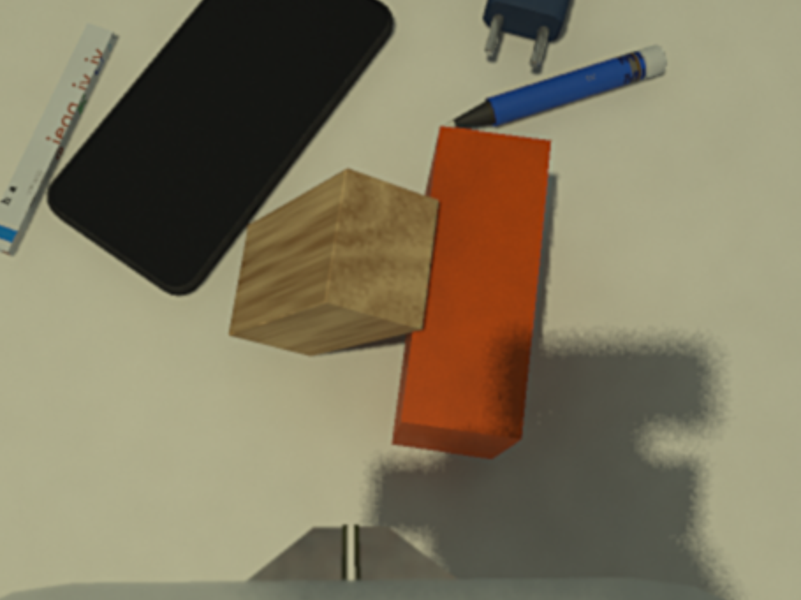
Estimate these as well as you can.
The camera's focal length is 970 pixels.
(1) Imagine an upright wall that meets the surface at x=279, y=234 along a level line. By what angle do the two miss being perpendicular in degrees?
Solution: 61
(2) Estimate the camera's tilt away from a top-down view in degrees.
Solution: 15
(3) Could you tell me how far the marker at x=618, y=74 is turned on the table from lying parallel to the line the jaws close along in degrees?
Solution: 18
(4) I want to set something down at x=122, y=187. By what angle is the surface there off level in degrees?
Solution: 0
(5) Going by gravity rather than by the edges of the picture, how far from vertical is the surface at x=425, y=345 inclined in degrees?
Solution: 90
